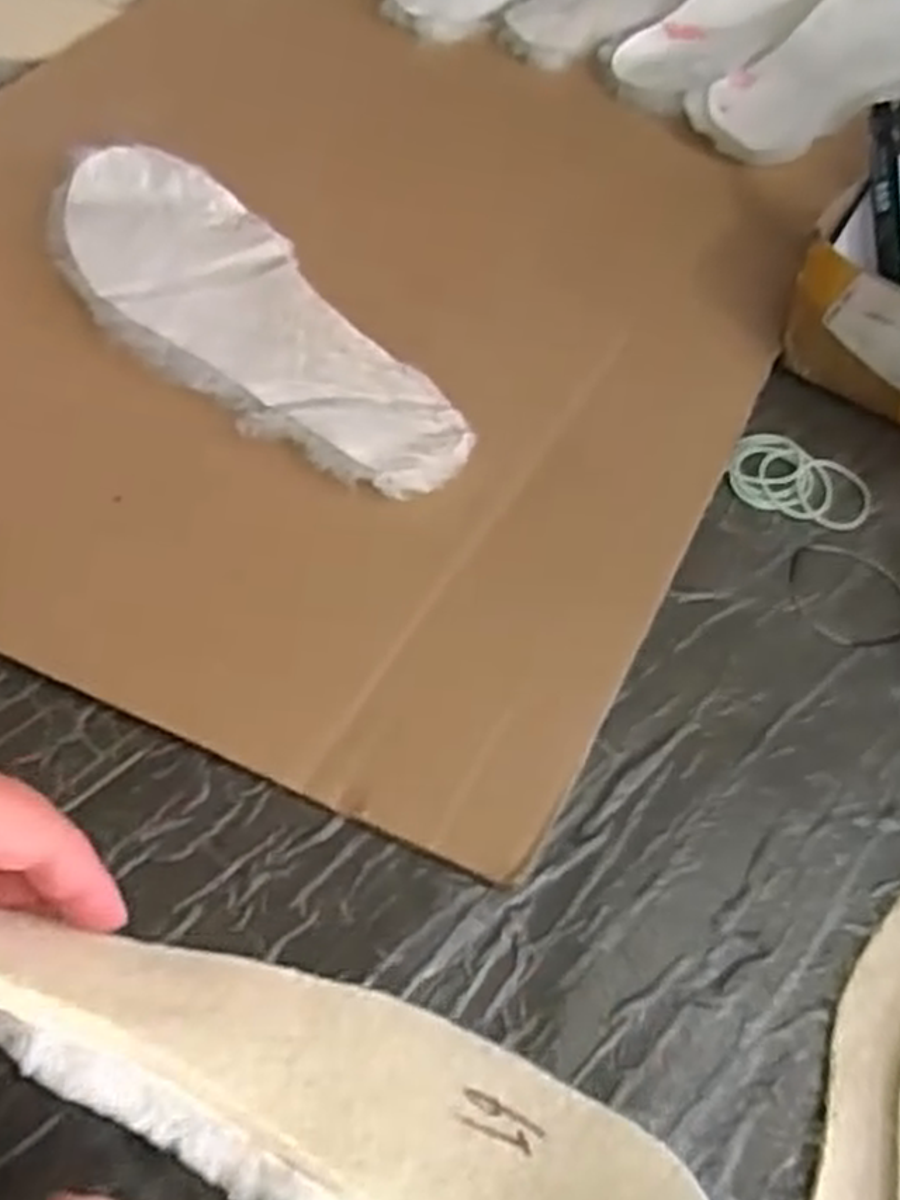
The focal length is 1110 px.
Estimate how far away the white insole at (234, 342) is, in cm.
56.7
